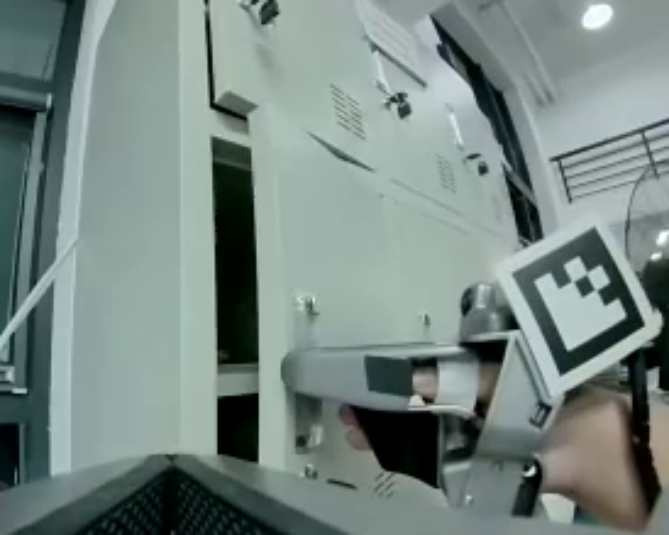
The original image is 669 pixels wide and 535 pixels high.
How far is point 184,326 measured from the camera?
0.246 m

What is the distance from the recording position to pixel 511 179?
4.427 metres

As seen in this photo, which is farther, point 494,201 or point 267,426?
point 494,201

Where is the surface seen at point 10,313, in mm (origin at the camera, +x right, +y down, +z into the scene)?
(-764, 112, 650)

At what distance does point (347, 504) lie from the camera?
0.083m

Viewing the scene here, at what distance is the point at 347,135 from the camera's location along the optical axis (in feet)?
1.515

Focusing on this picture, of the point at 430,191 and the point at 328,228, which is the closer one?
the point at 328,228

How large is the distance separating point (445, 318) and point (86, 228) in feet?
1.849

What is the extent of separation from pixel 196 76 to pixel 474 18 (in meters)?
5.510

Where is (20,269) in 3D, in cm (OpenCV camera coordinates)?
(-73.3, -0.2, 66.1)

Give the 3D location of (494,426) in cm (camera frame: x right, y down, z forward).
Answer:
(7.6, 6.9, 16.8)

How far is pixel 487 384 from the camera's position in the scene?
0.186 meters

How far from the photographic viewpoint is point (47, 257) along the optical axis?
0.674 meters

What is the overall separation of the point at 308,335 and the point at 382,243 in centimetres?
20.3

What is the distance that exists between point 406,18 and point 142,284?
1.967 metres

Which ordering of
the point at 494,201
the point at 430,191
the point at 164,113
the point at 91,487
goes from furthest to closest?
the point at 494,201 > the point at 430,191 > the point at 164,113 > the point at 91,487

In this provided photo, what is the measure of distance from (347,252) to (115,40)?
0.533 m

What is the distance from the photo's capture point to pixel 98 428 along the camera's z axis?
1.170 feet

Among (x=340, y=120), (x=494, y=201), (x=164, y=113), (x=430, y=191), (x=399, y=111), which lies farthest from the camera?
(x=494, y=201)

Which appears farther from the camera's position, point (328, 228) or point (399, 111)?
point (399, 111)

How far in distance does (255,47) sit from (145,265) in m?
0.251

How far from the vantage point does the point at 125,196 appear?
0.361 meters

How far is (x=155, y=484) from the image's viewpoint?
3.23 inches
